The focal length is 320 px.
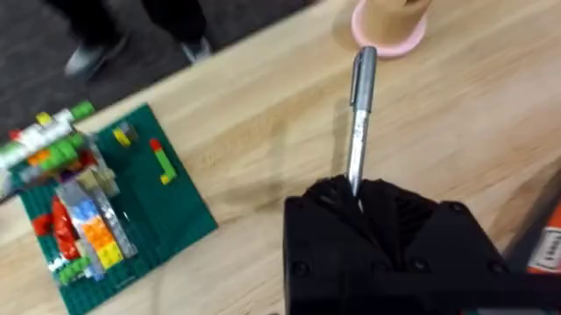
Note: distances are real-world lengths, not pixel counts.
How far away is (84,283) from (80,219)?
98 millimetres

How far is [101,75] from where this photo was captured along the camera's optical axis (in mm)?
1378

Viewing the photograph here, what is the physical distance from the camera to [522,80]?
33.8 centimetres

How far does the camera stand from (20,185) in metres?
0.238

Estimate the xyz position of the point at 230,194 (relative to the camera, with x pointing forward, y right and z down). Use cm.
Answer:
(32.7, -4.9, 3.5)

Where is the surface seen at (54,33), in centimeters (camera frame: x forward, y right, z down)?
(143.8, -100.7, -57.4)

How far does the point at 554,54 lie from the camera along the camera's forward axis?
0.343 meters

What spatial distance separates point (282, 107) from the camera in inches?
13.65

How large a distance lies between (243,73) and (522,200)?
313 millimetres

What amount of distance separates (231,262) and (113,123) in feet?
0.650

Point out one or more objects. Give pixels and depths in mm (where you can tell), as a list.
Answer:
- green brick baseplate (162, 210): 323 mm
- dark grey metallic pen (359, 115)

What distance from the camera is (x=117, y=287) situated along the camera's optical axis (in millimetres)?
309

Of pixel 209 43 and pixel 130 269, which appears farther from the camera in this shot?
pixel 209 43

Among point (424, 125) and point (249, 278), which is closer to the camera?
point (249, 278)

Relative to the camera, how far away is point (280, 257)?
1.015 ft

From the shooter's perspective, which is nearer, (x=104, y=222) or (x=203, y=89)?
(x=104, y=222)

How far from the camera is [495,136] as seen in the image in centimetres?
32.6

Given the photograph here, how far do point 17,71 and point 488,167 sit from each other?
1.778m
